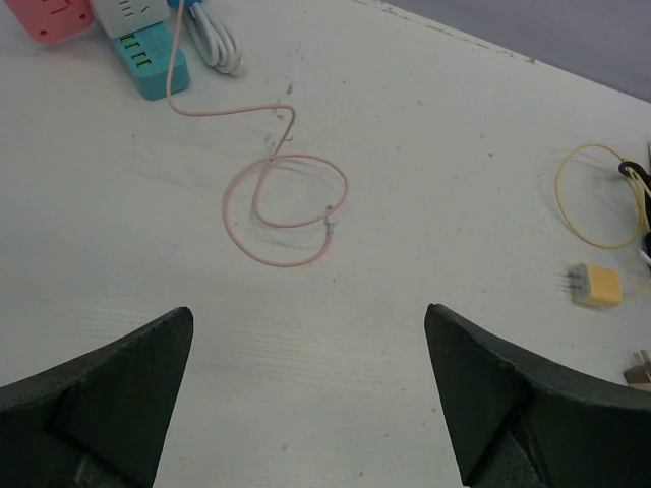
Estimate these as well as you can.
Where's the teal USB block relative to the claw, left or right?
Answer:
left
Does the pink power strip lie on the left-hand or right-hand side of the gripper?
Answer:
left
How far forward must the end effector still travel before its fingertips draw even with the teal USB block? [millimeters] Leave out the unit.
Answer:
291
